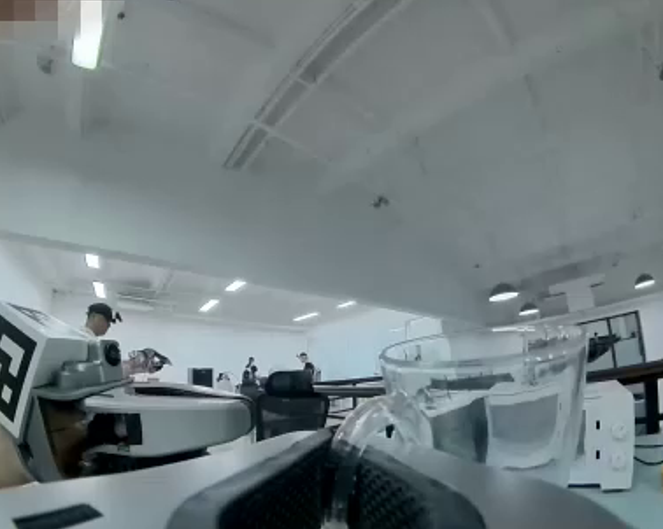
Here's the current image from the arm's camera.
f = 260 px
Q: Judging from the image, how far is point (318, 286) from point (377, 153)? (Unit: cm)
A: 178.4
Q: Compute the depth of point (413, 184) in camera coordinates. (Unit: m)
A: 3.500
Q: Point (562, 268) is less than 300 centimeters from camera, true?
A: no
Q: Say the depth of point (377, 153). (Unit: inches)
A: 117.5
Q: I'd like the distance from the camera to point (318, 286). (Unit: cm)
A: 341.6
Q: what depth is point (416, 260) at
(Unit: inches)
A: 181.4
